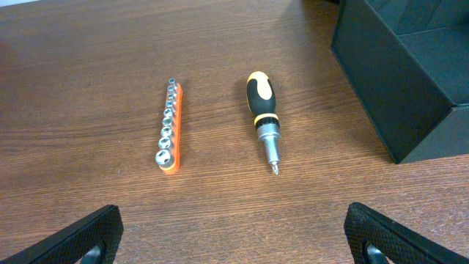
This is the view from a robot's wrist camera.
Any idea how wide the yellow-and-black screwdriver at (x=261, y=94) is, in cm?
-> 2.3 centimeters.
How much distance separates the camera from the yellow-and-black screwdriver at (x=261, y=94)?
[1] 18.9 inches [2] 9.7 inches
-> 2
